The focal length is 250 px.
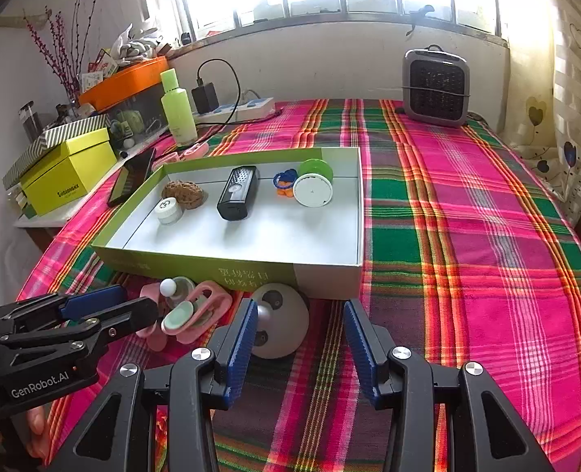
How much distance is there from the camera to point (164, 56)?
50.5 centimetres

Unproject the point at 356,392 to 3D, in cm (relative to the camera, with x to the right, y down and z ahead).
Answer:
(3.5, 8.3, 11.2)

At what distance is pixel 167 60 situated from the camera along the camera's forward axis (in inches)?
21.42

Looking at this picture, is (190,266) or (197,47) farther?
(197,47)

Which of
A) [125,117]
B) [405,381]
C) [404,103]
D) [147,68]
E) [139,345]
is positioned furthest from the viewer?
[125,117]

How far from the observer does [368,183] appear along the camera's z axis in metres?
0.242

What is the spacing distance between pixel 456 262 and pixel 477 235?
4.2 centimetres

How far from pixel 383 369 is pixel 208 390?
5.5 cm

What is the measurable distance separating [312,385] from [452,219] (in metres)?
0.174

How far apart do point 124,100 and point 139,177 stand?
13.14 inches

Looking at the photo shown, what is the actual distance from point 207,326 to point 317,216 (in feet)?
0.411

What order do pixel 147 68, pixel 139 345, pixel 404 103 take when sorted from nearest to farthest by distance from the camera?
pixel 139 345, pixel 404 103, pixel 147 68

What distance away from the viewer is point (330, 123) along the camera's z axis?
38.3 cm

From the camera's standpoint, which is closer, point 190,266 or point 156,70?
point 190,266

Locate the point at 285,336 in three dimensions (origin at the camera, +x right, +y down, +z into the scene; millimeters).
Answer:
(-3, 55, 130)

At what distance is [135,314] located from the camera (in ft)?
0.408

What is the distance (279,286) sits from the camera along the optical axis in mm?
145

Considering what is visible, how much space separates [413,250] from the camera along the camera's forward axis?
17.2 centimetres

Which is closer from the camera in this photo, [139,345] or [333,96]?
[139,345]

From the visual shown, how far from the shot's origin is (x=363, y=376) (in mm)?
75

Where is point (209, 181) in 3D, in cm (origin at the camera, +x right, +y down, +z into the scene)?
(-9.7, -6.5, 28.7)

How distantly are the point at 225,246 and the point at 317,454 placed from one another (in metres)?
0.167

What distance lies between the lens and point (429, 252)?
16.8 centimetres
